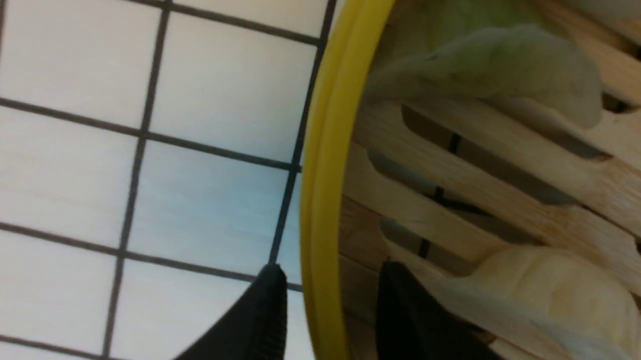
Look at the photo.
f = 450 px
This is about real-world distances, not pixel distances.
range pixel column 261, row 49 to pixel column 265, row 260:
6.3 cm
estimated depth of pixel column 81, row 62:
12.9 cm
pixel column 265, row 260 distance to camera:
13.9 cm
pixel column 76, row 231 z-depth:
13.7 cm
sensor-to-pixel column 261, row 49 distance:
12.8 cm
pixel column 84, row 127 camera distance:
13.2 cm
pixel column 100, row 186 depth from viewpoint:
13.4 cm
